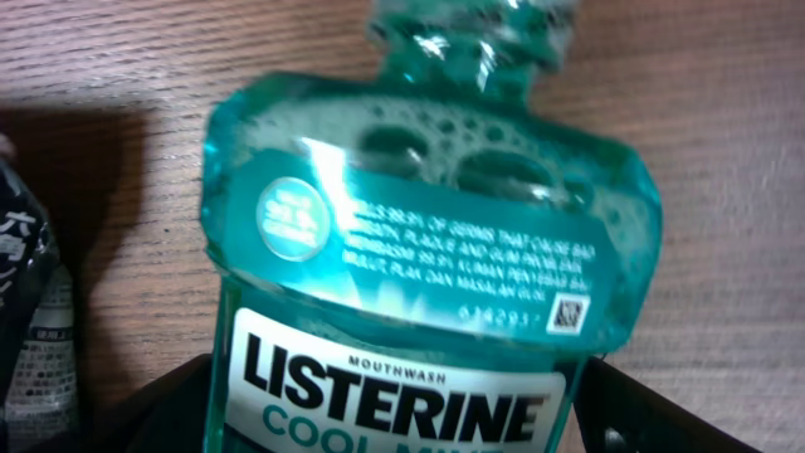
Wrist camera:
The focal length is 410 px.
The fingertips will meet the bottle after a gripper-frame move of 0.5cm to the right, 4.5cm up and 1.6cm back.
